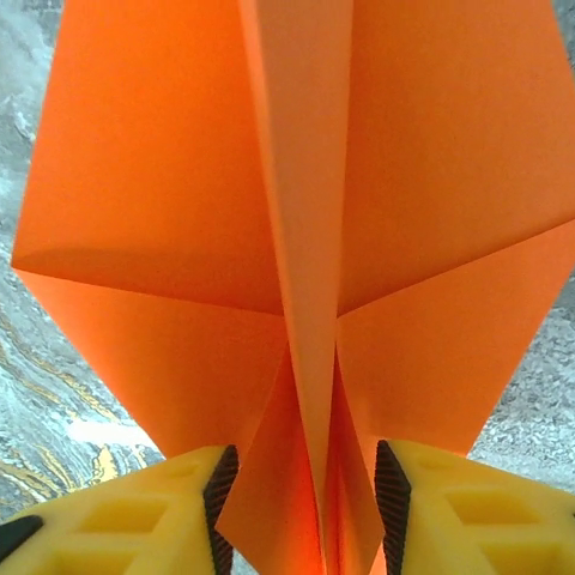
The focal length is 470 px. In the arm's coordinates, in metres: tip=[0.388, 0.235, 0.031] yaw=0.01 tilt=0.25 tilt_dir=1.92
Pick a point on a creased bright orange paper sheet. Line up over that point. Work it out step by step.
Creased bright orange paper sheet: at (243, 188)
Going straight down, the gripper lands at: (312, 425)
Error right in the picture ~ -0.011 m
Error up in the picture ~ 0.054 m
Picture right, in the arm's axes = (cos(yaw), sin(yaw)) = (cos(0.01), sin(0.01)) = (1.000, 0.010)
Picture up, in the arm's axes = (-sin(yaw), cos(yaw)) = (-0.010, 1.000)
Move = error right * picture right + error up * picture up = -0.011 * (1.000, 0.010) + 0.054 * (-0.010, 1.000) = (-0.012, 0.054) m
Target = tip + move = (0.388, 0.235) + (-0.012, 0.054) = (0.376, 0.289) m
Length of the move = sqrt((-0.012)**2 + 0.054**2) = 0.055 m
Lined up before the move (within 0.02 m)? 0.055 >= 0.02, so no
